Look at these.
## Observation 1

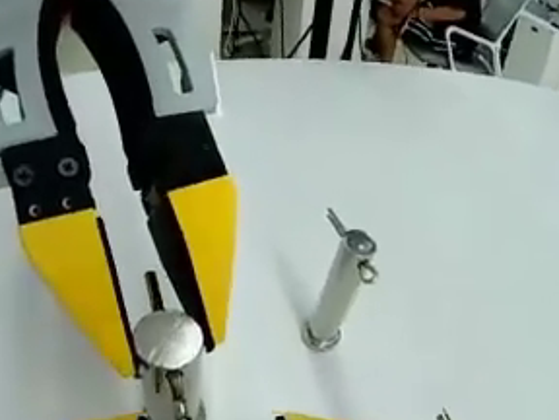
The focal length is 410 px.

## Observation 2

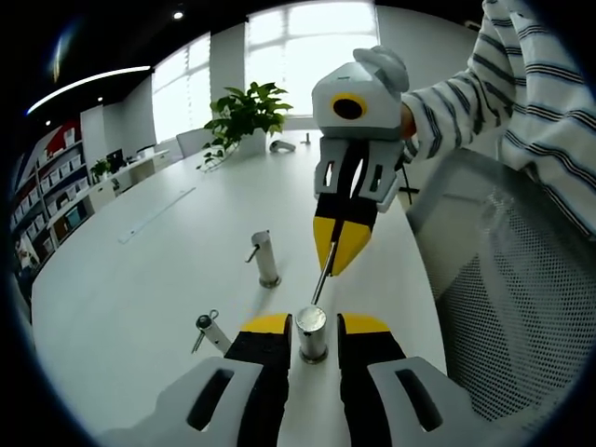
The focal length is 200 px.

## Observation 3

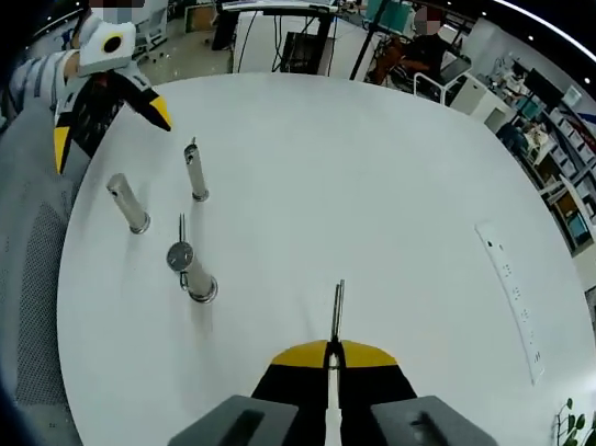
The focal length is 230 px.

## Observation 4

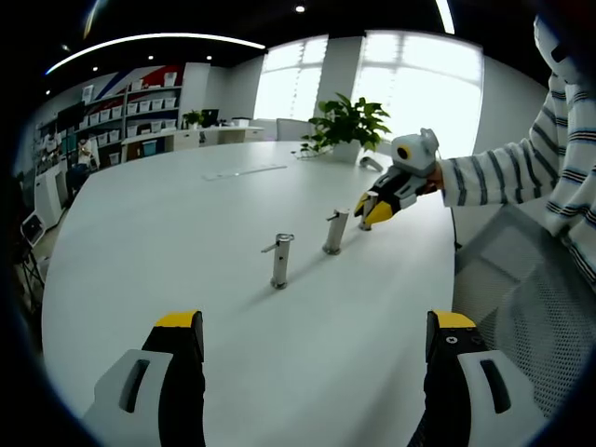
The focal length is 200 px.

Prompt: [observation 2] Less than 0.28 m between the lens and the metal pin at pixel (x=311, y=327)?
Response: yes

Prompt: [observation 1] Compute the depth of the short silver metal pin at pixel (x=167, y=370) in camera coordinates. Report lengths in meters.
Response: 0.097 m or so.

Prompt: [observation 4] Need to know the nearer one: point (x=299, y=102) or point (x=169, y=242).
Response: Point (x=169, y=242) is closer to the camera.

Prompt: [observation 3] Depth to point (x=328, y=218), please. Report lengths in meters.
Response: Approximately 0.242 m.

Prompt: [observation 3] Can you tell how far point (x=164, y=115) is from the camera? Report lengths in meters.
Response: The depth is 0.225 m.

